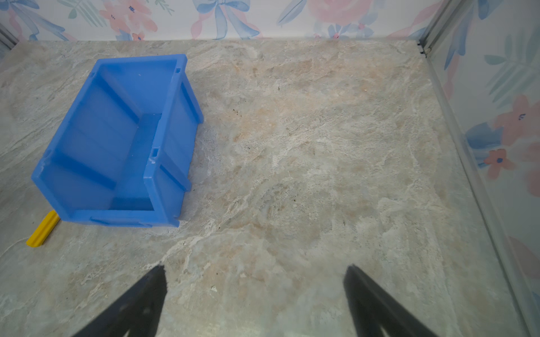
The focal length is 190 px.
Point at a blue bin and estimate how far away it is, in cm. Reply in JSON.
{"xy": [109, 176], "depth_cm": 32.5}
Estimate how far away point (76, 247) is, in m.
0.296
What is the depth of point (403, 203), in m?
0.293
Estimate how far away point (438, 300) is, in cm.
24.0
